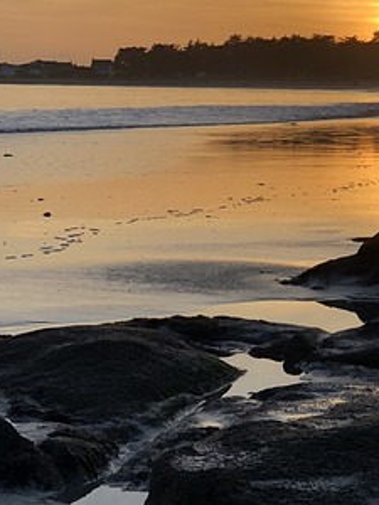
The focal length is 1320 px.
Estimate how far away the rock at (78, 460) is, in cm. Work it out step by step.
Edges: (39, 448), (118, 448)
Actual size ≈ 30.0 cm
Apparent size = 118 - 39 = 79 px
Distance from the camera = focal length · actual size / apparent size = 1320 · 30.0 / 79 = 501.3 cm
